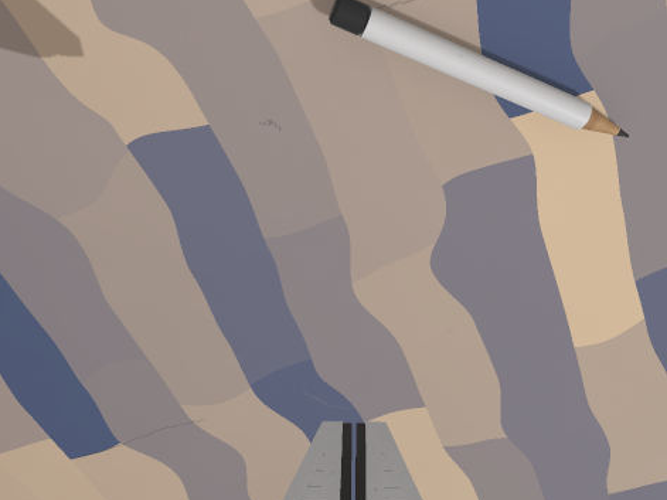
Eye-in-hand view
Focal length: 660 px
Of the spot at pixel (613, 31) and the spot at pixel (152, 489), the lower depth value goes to the spot at pixel (613, 31).
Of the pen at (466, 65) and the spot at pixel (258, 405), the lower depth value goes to the pen at (466, 65).
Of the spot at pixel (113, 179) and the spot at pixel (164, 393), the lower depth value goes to the spot at pixel (113, 179).
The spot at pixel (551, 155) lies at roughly 8 inches from the camera.
